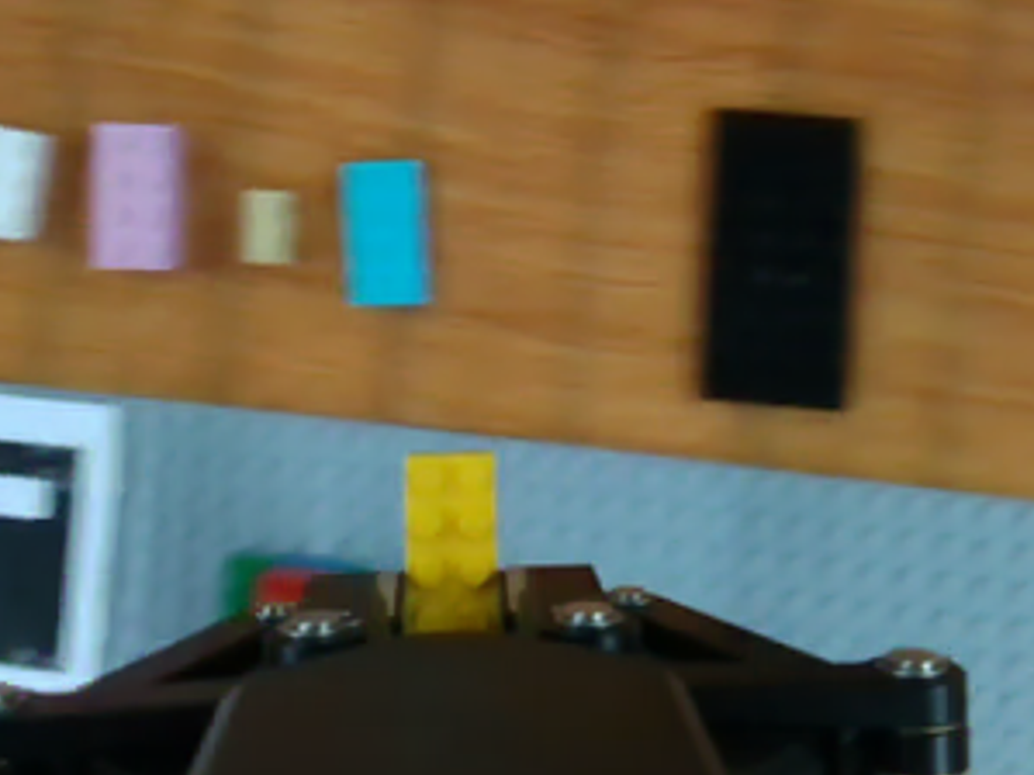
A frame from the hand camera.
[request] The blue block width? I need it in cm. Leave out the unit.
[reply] 1.8
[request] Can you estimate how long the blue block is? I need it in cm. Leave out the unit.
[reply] 3.1
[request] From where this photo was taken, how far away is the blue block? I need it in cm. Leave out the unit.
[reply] 34.5
